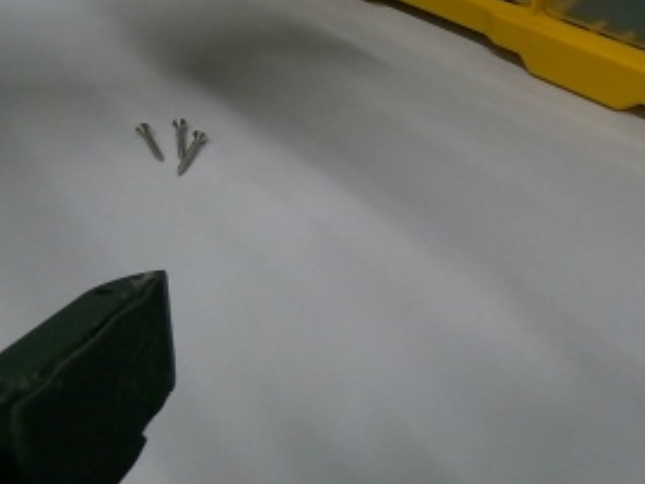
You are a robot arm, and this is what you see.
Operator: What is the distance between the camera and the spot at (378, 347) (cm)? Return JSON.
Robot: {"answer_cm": 17.3}
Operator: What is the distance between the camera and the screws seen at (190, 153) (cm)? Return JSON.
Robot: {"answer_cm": 25.0}
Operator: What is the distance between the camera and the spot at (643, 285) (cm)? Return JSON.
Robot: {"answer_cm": 17.2}
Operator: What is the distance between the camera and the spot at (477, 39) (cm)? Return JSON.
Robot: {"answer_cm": 28.5}
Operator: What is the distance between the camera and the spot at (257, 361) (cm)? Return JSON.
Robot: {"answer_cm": 17.7}
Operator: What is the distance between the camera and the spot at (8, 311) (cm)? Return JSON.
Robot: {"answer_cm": 20.5}
